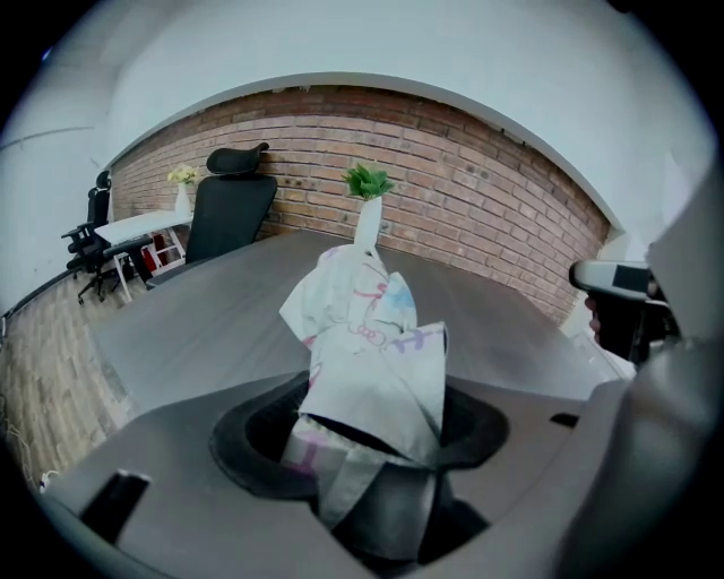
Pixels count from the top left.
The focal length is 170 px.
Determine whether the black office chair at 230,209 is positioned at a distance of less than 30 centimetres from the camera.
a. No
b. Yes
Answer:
a
